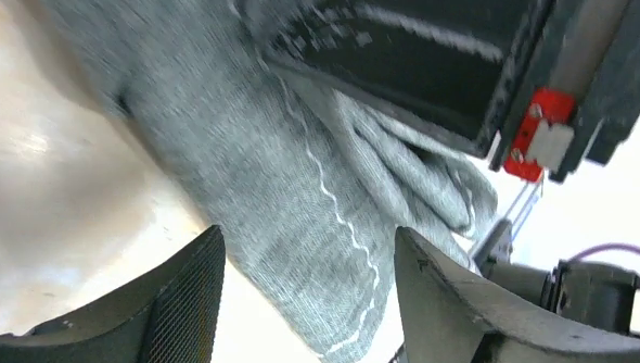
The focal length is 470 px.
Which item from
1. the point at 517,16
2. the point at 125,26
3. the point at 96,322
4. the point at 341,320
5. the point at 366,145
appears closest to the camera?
the point at 96,322

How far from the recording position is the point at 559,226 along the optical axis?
2.416ft

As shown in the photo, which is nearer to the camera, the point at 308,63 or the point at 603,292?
the point at 308,63

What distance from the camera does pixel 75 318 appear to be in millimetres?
79

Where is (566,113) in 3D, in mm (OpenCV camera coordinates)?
(50, -14, 96)

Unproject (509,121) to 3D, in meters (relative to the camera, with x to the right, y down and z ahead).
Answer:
(0.041, -0.013, 0.102)

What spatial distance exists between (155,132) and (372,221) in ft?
0.43

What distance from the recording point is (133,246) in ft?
0.50

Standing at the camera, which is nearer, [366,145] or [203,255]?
[203,255]

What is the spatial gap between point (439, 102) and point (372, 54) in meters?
0.02

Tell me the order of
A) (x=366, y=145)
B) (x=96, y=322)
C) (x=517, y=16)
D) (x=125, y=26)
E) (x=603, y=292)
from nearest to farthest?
(x=96, y=322) → (x=517, y=16) → (x=125, y=26) → (x=366, y=145) → (x=603, y=292)

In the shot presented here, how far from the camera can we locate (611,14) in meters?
0.09

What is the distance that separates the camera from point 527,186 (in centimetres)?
64.6

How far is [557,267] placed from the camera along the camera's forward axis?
457mm

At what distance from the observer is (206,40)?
158 millimetres

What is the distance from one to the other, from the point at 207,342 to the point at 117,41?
3.52 inches

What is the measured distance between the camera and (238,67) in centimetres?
16.9

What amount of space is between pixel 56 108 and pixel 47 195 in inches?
0.94

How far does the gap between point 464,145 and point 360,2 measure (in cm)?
5.1

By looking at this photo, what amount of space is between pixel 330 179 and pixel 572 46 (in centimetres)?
13.4

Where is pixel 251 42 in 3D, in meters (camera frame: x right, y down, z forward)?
(-0.025, -0.050, 0.169)

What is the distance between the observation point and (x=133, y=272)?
0.15 meters

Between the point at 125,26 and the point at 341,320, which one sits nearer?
the point at 125,26
